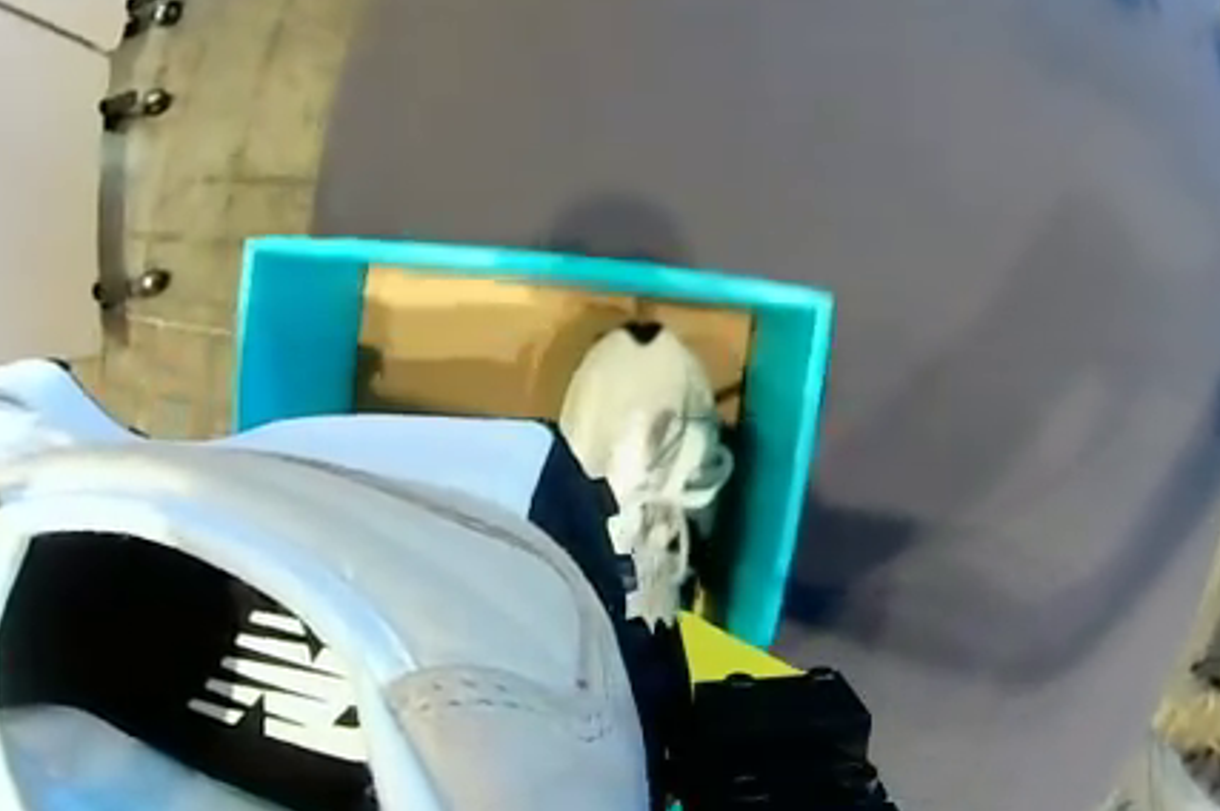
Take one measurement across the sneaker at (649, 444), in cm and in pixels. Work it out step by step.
True span ≈ 13.7 cm
Edges: (609, 335), (691, 555)
Apparent span = √((691 - 609)² + (555 - 335)²) = 235 px
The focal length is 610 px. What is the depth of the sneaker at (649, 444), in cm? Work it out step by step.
Depth = focal length × true span / apparent span = 610 × 13.7 / 235 = 35.6 cm
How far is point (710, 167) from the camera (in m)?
0.401
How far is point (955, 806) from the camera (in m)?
0.468
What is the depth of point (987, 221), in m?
0.404
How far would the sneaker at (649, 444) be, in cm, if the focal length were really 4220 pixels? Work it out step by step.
Depth = focal length × true span / apparent span = 4220 × 13.7 / 235 = 246.0 cm
